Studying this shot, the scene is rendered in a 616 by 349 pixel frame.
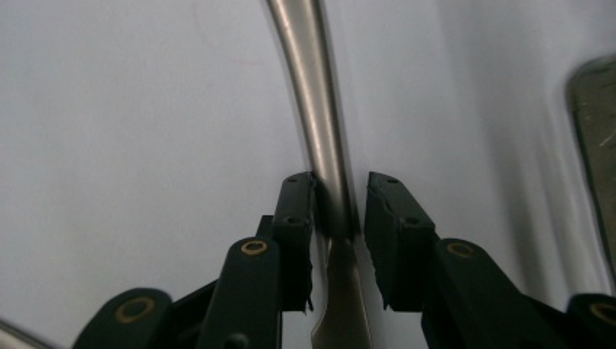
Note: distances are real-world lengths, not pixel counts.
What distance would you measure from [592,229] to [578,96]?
1.76 inches

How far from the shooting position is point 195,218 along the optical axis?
10.8 centimetres

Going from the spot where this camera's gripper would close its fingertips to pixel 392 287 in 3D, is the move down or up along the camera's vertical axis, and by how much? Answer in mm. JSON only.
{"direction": "down", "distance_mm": 20}

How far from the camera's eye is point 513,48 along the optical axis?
0.103 meters

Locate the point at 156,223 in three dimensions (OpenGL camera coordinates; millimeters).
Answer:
(-52, -17, -109)

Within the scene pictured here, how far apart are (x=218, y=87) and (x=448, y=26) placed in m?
0.079

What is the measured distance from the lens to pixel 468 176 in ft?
0.348

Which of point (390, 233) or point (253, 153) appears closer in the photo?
point (390, 233)

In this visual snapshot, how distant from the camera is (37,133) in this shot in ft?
0.352

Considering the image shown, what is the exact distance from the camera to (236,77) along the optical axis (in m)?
0.105

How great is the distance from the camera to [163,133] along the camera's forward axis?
10.7 cm

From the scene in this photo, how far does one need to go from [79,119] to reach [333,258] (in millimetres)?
97

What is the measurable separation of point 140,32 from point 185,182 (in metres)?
0.052

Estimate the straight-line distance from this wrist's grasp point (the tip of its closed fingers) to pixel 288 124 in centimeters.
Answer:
3.0

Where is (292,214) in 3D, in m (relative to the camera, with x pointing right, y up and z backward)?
(-0.003, -0.009, -0.072)

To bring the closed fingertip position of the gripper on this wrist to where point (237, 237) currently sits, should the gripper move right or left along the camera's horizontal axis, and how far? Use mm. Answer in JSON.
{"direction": "left", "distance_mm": 33}

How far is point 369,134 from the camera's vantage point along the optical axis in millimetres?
106

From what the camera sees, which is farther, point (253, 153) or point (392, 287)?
point (253, 153)

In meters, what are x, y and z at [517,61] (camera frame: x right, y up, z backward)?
(0.069, 0.037, -0.104)

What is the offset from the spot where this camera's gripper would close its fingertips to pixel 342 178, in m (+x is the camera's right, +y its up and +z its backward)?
(0.001, 0.005, 0.021)

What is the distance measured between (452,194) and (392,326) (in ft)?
0.154

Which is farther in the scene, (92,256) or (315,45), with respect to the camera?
(92,256)

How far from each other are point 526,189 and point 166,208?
0.403 ft

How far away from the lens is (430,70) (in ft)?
0.342

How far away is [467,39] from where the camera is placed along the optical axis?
0.340 feet
